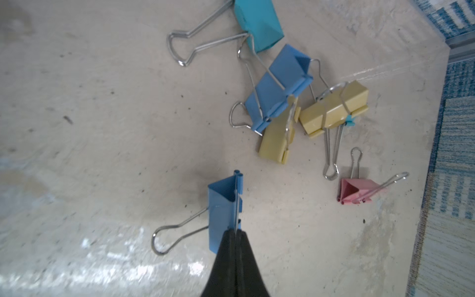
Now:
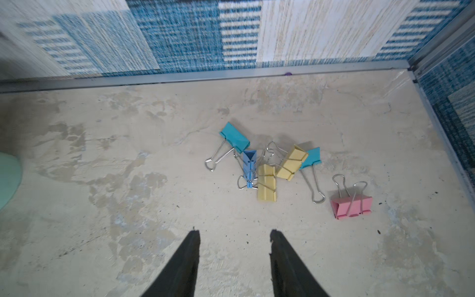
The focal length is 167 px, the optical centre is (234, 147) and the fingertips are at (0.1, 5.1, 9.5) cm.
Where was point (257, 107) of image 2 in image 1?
out of view
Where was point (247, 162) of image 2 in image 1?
[294, 77]
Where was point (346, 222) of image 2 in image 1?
[344, 207]
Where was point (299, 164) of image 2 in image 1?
[341, 119]
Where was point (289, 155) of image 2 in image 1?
[347, 98]
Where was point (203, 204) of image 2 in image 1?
[146, 133]
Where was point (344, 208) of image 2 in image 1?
[358, 194]
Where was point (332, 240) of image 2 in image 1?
[325, 226]
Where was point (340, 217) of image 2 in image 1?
[346, 202]
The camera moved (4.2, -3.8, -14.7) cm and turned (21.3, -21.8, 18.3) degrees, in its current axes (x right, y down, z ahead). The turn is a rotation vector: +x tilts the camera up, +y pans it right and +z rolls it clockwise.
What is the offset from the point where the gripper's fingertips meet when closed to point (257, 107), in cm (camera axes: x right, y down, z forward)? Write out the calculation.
In image 1: out of view, so can't triangulate
Depth by eye ≈ 32.0 cm
Right of the camera ≈ 4.4 cm
Down from the camera ≈ -7.1 cm
Offset = (right, down, depth) − fingertips = (4.4, -7.1, 32.0) − (0.1, 5.1, 9.5) = (4.3, -12.2, 22.5) cm
Between the fingers? no
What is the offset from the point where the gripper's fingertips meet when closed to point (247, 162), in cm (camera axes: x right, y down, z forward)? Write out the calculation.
In image 1: (294, 77)
Lens distortion: small
Without the rotation = (294, 77) rotated by (-21.3, 21.8, -18.3) degrees = (348, 109)
Parallax in x = 348 − 247 = 101 px
Pixels from centre = 348 − 234 = 114 px
Depth = (focal length × move right − pixels from centre × move ahead) ÷ parallax = (167 × 4.2 − 114 × (-14.7)) ÷ 101 = (701.4 − (-1675.8)) ÷ 101 = 2377.2 ÷ 101 = 23.5 cm
Right of the camera ≈ 1.7 cm
Down from the camera ≈ 2.0 cm
Offset = (right, down, depth) − fingertips = (1.7, 2.0, 23.5) − (0.1, 5.1, 9.5) = (1.6, -3.1, 14.0) cm
Between the fingers? no
